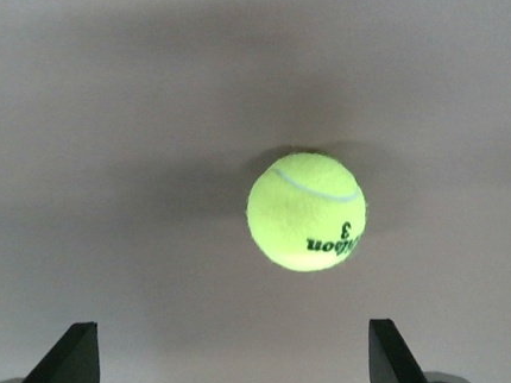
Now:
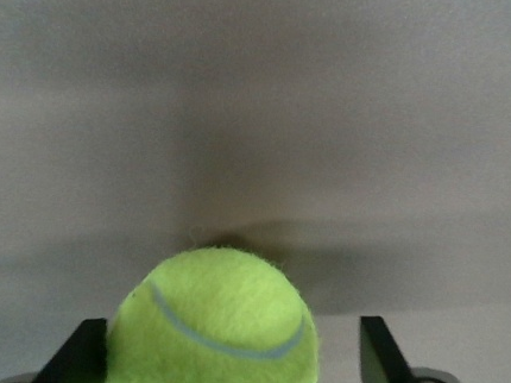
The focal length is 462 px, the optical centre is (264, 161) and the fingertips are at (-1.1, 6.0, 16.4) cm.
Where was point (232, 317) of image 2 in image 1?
[321, 180]
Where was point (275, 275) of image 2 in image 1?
[341, 164]
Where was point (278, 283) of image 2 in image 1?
[343, 168]
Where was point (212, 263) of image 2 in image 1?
[307, 157]
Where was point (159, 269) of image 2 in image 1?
[278, 161]
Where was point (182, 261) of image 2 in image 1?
[291, 156]
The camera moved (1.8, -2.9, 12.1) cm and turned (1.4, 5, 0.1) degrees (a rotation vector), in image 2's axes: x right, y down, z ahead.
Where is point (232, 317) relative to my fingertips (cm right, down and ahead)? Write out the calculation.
In image 1: (321, 180)
Lens distortion: small
With the camera's turn undone = (321, 180) rotated by (-1.4, -5, -0.1) degrees = (280, 191)
Parallax in y = 191 - 317 = -126 px
Pixels from centre = 191 - 161 = 30 px
Depth = (focal length * move down - pixels from centre * move ahead) / parallax = (462 * (-2.9) - 30 * 12.1) / (-126) = (-1339.8 - 363) / (-126) = -1702.8 / (-126) = 13.5 cm
Right of the camera = (x - centre x) * depth / focal length = (232 - 264) * 13.5 / 462 = -0.9 cm
Down from the camera = (y - centre y) * depth / focal length = (317 - 161) * 13.5 / 462 = 4.6 cm
From the fingertips = (right, down, depth) - fingertips = (-0.9, 4.6, 13.5) - (-1.1, 6.0, 16.4) = (0.2, -1.4, -2.9) cm
Between the fingers? maybe
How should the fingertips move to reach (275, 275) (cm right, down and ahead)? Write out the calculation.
In image 1: (341, 164)
Lens distortion: small
With the camera's turn undone = (341, 164) rotated by (-1.4, -5, -0.1) degrees = (300, 175)
Parallax in y = 175 - 275 = -100 px
Pixels from centre = 175 - 161 = 14 px
Depth = (focal length * move down - pixels from centre * move ahead) / parallax = (462 * (-2.9) - 14 * 12.1) / (-100) = (-1339.8 - 169.4) / (-100) = -1509.2 / (-100) = 15.1 cm
Right of the camera = (x - centre x) * depth / focal length = (275 - 264) * 15.1 / 462 = 0.4 cm
Down from the camera = (y - centre y) * depth / focal length = (275 - 161) * 15.1 / 462 = 3.7 cm
From the fingertips = (right, down, depth) - fingertips = (0.4, 3.7, 15.1) - (-1.1, 6.0, 16.4) = (1.5, -2.3, -1.3) cm
Between the fingers? no
